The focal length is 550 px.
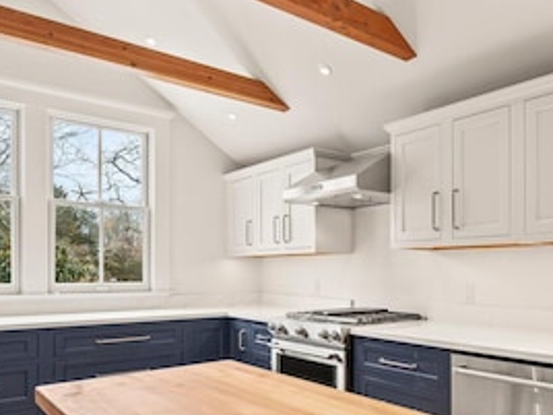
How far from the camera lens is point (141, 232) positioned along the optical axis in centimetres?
492

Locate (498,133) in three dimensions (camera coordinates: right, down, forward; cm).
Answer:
(112, -38, 265)

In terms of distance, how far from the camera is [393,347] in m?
2.68

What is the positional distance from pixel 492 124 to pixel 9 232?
11.3ft

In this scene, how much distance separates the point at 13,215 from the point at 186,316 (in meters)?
1.40

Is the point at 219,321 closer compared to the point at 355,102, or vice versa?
the point at 355,102

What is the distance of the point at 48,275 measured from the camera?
444 cm

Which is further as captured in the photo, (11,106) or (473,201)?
(11,106)

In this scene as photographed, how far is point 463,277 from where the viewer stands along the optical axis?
3188mm

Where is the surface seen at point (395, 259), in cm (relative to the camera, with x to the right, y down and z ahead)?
(84, 36, 374)

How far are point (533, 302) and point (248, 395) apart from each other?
74.1 inches

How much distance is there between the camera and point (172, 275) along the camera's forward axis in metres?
4.90

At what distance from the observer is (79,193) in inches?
185

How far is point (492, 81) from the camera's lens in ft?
9.43

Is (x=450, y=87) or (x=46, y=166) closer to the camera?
(x=450, y=87)

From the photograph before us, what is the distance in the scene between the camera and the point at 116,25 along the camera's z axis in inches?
174

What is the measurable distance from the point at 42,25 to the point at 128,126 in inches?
53.8

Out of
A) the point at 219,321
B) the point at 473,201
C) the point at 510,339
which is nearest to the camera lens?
the point at 510,339

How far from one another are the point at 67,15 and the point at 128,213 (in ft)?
4.90

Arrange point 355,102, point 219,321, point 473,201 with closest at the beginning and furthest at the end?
point 473,201, point 355,102, point 219,321

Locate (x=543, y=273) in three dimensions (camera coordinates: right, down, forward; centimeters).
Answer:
(144, 35, 270)

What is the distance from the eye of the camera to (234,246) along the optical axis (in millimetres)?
4998

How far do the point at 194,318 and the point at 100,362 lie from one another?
69 centimetres
